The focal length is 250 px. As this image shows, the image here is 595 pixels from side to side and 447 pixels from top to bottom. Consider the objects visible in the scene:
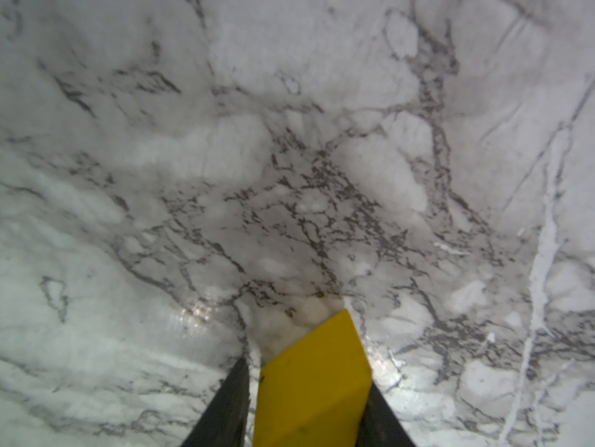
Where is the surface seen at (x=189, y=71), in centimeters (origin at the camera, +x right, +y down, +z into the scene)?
(-3.0, -3.9, 6.9)

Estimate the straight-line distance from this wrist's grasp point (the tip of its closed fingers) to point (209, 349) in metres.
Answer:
0.033

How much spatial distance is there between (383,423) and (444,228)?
0.195ft

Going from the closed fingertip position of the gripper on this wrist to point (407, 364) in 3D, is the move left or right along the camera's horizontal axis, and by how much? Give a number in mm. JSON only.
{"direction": "right", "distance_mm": 46}

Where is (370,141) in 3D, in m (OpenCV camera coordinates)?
(0.023, -0.023, 0.077)

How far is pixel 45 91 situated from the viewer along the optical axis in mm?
68

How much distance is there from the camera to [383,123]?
7.6cm

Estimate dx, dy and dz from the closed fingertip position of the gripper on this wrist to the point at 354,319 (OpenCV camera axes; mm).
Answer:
(23, -19, 1)

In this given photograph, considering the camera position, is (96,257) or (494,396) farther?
(494,396)

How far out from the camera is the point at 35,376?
90mm

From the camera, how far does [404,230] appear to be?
86 mm

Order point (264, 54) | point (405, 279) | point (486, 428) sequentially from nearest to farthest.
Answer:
1. point (264, 54)
2. point (405, 279)
3. point (486, 428)

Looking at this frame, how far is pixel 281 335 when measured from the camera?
0.305 feet

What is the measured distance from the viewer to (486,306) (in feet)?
0.314

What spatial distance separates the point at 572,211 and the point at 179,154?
133 millimetres

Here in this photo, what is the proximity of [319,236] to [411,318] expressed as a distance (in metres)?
0.048

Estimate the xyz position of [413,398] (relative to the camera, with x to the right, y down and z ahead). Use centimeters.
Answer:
(5.0, 7.0, 10.5)

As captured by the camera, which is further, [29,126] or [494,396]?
[494,396]

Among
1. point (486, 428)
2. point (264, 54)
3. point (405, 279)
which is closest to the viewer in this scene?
point (264, 54)

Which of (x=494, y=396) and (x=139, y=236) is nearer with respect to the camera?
(x=139, y=236)

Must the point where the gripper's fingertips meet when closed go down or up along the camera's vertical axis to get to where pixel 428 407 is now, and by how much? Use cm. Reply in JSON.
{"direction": "down", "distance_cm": 2.2}

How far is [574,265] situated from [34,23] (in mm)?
185

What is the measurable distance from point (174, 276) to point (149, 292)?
11 millimetres

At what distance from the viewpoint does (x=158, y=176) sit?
76 millimetres

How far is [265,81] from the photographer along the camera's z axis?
0.234ft

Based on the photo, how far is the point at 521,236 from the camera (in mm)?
89

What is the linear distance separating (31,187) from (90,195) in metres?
0.017
